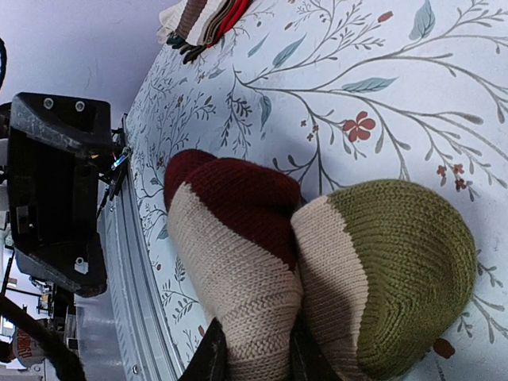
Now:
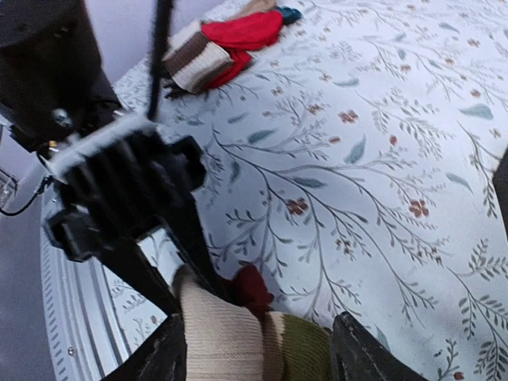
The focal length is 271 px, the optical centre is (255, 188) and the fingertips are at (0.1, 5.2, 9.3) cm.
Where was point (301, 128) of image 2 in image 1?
[335, 22]
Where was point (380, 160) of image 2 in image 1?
[464, 21]
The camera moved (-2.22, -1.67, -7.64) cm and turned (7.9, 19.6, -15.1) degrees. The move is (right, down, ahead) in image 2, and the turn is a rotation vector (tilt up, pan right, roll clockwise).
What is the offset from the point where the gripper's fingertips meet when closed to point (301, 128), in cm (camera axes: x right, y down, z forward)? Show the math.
In image 1: (335, 22)
Lens distortion: too large to triangulate
Depth ≈ 23.9 cm
Right of the camera ≈ 4.2 cm
Down from the camera ≈ -5.4 cm
Offset = (right, down, depth) - fingertips = (4.2, -5.4, 23.9) - (0.1, 5.2, 9.3) = (4.1, -10.6, 14.6) cm
Between the fingers? no
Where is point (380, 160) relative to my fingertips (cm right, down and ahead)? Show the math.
In image 1: (464, 21)
Lens distortion: too large to triangulate
Depth ≈ 18.9 cm
Right of the camera ≈ 9.5 cm
Down from the camera ≈ -2.1 cm
Offset = (right, down, depth) - fingertips = (9.5, -2.1, 18.9) - (0.1, 5.2, 9.3) = (9.4, -7.3, 9.6) cm
Between the fingers? no
